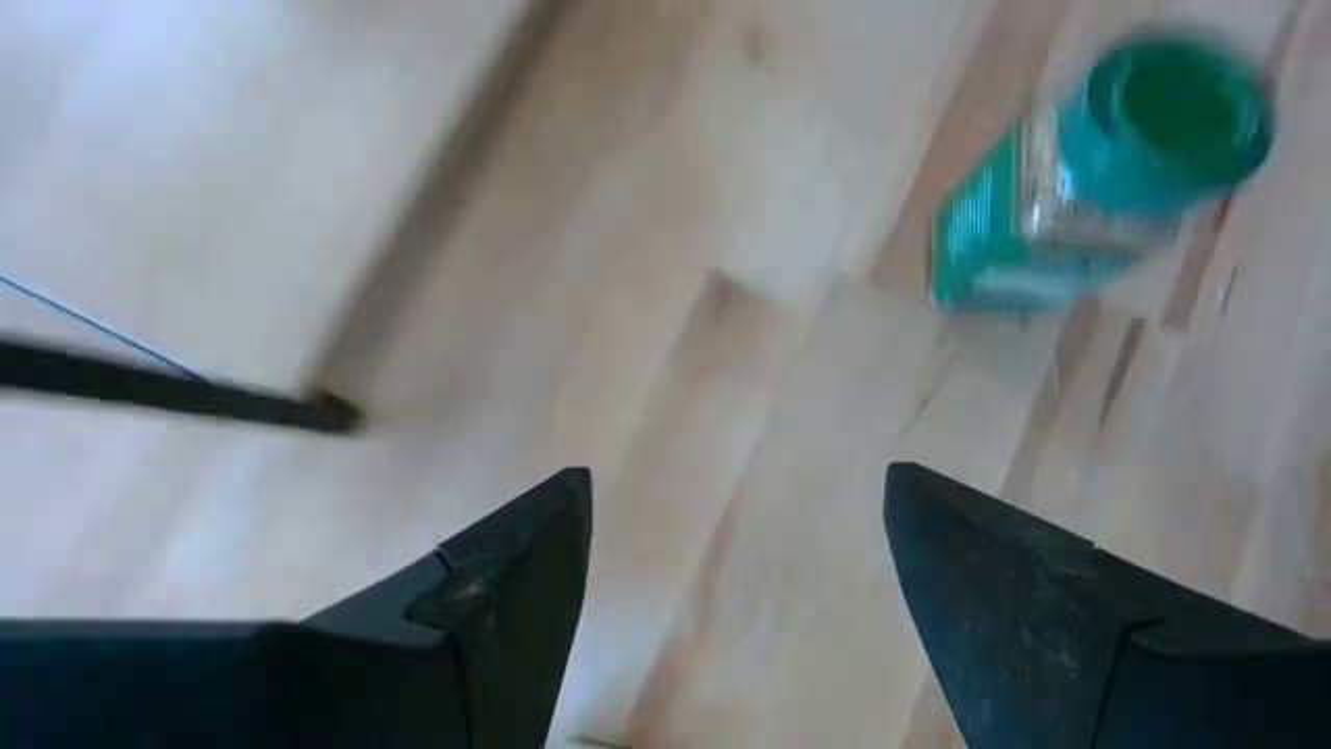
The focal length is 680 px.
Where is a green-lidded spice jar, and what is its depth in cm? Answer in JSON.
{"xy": [1069, 204], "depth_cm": 17.0}
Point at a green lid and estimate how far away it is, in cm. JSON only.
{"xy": [1167, 121], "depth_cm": 15.4}
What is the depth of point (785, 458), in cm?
24.6
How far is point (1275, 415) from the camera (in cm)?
24.9
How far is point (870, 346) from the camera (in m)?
0.254
